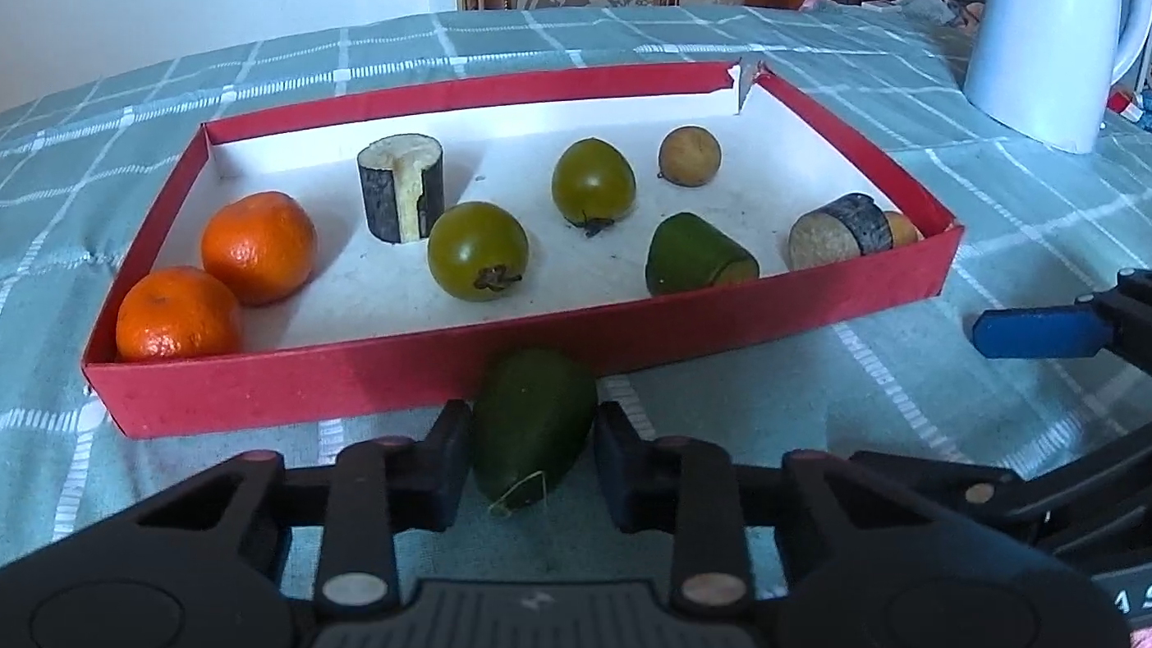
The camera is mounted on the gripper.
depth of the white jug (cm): 37
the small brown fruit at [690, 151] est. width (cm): 3
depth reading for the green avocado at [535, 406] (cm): 14
